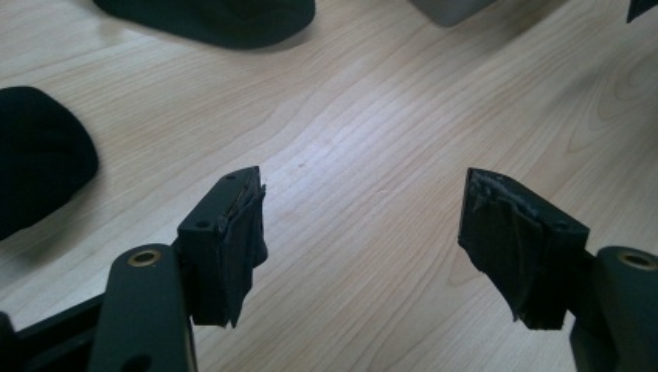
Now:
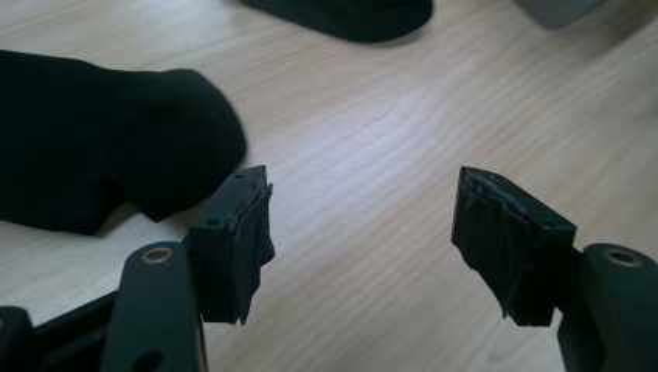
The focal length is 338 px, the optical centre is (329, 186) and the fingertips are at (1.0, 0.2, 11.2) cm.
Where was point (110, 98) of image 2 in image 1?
out of view
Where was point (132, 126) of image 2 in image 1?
out of view
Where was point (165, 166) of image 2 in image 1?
out of view
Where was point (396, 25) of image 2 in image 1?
[276, 29]
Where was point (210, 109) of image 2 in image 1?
[47, 129]
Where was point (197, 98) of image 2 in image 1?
[31, 118]
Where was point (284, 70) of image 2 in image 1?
[151, 82]
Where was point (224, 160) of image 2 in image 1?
[57, 185]
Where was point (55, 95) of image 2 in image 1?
out of view
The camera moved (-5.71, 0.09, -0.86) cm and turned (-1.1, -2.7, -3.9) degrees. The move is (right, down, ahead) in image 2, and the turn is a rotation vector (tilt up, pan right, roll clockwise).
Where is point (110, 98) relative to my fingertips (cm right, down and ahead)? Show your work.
In image 1: out of view, so can't triangulate
Estimated depth ≈ 15.8 cm
Right of the camera = (x - centre x) · depth / focal length = (110 - 329) · 15.8 / 338 = -10.2 cm
Down from the camera = (y - centre y) · depth / focal length = (98 - 186) · 15.8 / 338 = -4.1 cm
From the fingertips = (right, down, depth) - fingertips = (-10.2, -4.1, 15.8) - (1.0, 0.2, 11.2) = (-11.2, -4.3, 4.6) cm
Would the fingertips close on that exact spot? no
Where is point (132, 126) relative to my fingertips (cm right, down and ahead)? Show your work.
In image 1: out of view, so can't triangulate
Estimated depth ≈ 15.4 cm
Right of the camera = (x - centre x) · depth / focal length = (132 - 329) · 15.4 / 338 = -9.0 cm
Down from the camera = (y - centre y) · depth / focal length = (126 - 186) · 15.4 / 338 = -2.7 cm
From the fingertips = (right, down, depth) - fingertips = (-9.0, -2.7, 15.4) - (1.0, 0.2, 11.2) = (-10.0, -2.9, 4.2) cm
Would the fingertips close on that exact spot? no
